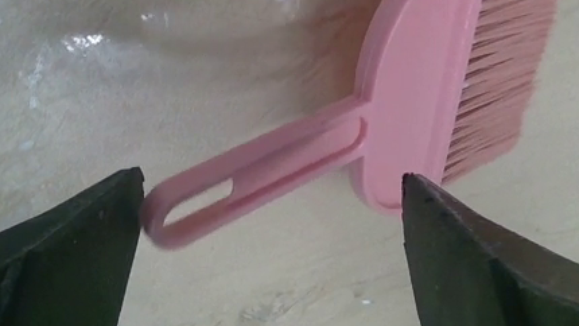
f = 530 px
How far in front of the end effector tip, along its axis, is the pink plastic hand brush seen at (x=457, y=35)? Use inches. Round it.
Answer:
Around 3 inches forward.
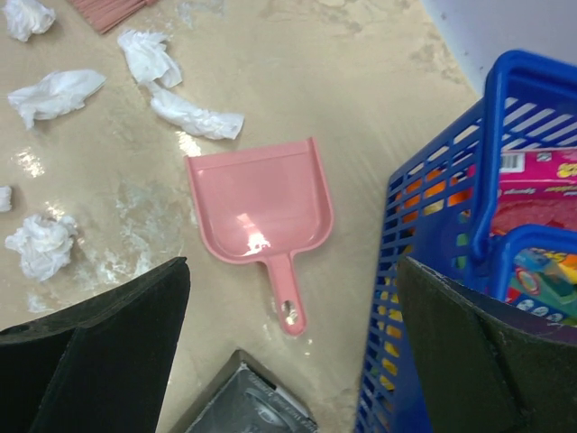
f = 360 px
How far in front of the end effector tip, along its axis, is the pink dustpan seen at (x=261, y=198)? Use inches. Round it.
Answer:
Around 7 inches forward.
